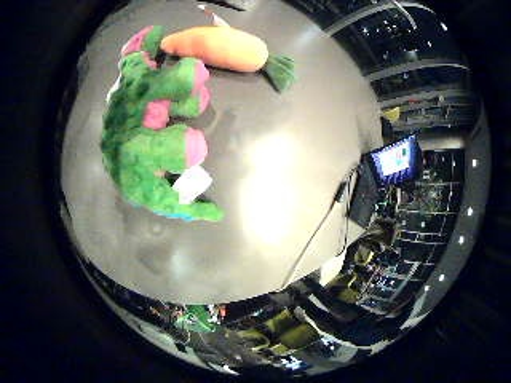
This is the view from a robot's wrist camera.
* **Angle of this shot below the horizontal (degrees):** 64
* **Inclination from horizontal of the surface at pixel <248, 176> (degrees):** 0
